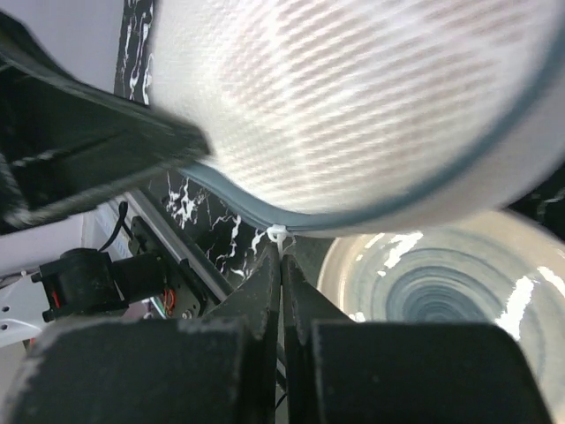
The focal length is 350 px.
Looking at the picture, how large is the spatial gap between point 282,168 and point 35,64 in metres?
0.12

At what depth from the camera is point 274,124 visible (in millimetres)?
113

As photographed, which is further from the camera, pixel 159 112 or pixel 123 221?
pixel 123 221

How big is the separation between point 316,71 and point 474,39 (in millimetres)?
40

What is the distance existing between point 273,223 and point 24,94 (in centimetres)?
11.7

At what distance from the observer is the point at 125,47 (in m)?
0.50

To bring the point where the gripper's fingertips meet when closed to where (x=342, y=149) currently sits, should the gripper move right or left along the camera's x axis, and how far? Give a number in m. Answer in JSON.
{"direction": "right", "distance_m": 0.019}

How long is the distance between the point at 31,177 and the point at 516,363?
171mm

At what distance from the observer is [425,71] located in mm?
84

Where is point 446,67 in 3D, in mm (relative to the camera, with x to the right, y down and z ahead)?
(38, -35, 82)

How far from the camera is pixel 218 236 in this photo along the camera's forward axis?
16.12 inches

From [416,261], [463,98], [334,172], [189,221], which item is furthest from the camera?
[189,221]

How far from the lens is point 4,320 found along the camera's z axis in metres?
0.35

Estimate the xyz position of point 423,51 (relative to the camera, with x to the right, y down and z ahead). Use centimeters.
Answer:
(3.3, -3.9, 8.2)

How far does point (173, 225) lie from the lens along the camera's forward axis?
481 mm

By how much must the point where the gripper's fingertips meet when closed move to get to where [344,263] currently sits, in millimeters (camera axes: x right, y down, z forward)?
(48, 19, 125)

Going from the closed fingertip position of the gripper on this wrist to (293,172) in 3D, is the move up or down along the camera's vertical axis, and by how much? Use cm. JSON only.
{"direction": "up", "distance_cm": 3.4}

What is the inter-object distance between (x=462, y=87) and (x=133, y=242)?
0.54 meters

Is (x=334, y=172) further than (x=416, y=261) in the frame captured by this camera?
No

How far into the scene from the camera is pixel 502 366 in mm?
31

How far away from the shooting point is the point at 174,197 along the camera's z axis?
46.6 cm

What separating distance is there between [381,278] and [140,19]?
1.495ft

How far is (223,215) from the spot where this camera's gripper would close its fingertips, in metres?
0.26

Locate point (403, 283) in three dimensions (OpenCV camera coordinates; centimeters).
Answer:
(8.5, 4.8, 24.7)

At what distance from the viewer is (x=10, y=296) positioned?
0.36 metres

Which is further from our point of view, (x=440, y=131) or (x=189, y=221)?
(x=189, y=221)

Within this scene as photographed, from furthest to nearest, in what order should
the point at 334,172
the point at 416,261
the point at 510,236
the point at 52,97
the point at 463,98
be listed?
the point at 416,261 > the point at 510,236 > the point at 52,97 > the point at 334,172 > the point at 463,98
